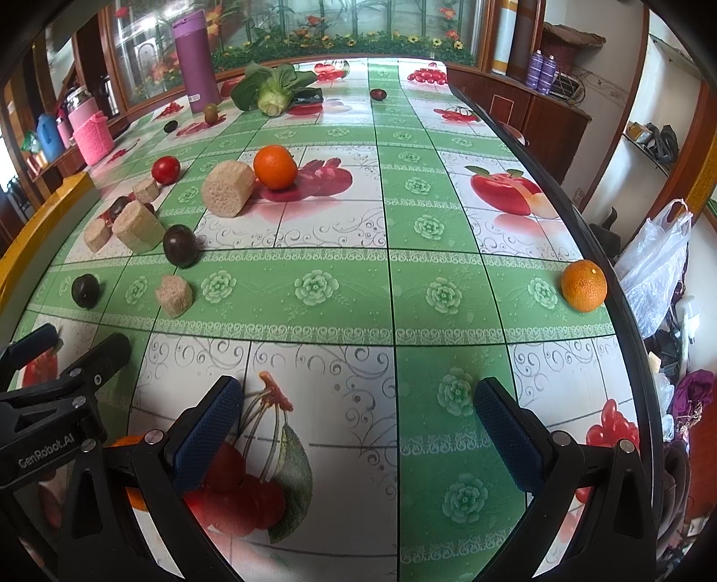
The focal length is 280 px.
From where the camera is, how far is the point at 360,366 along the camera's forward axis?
4.63 inches

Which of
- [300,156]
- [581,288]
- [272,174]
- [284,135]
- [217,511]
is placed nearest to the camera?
[217,511]

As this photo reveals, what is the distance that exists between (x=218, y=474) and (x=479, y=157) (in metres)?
0.315

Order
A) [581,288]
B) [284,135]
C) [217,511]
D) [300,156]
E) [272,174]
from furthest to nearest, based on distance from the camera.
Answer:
[284,135] > [300,156] > [272,174] > [581,288] > [217,511]

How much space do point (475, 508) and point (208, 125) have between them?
1.622 ft

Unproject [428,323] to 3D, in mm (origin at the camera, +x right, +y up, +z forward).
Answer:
(35, -12, 130)

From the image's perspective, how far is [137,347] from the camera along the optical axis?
0.388ft

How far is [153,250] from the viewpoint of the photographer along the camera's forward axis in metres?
0.162

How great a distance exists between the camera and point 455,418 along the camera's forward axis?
10.3 cm

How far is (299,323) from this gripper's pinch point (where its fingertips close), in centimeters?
3.8

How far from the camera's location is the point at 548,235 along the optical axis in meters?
0.170

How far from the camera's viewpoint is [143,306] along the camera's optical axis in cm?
13.4

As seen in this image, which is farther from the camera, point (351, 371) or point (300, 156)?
point (300, 156)

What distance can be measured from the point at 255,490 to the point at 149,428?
6.3 cm

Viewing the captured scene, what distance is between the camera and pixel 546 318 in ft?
0.427

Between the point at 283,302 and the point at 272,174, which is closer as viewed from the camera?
the point at 283,302

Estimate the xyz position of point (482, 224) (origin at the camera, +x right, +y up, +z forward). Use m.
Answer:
(0.088, 0.052, 0.172)

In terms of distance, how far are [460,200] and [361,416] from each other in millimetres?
165

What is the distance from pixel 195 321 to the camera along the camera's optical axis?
0.130 meters

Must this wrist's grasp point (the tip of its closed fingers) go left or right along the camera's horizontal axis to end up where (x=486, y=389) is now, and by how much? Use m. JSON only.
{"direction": "right", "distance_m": 0.050}

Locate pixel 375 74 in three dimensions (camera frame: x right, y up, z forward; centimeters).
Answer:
(3.6, 42.7, 39.5)

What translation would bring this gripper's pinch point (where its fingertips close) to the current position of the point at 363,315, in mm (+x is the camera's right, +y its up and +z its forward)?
(2, 28, 3)

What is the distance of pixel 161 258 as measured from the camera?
15.7 centimetres

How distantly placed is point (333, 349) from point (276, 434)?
0.150 feet

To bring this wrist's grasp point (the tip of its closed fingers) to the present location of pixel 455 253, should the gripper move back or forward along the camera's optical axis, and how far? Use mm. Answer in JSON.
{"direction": "forward", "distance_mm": 27}

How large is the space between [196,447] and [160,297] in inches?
3.68

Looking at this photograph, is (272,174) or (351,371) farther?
(272,174)
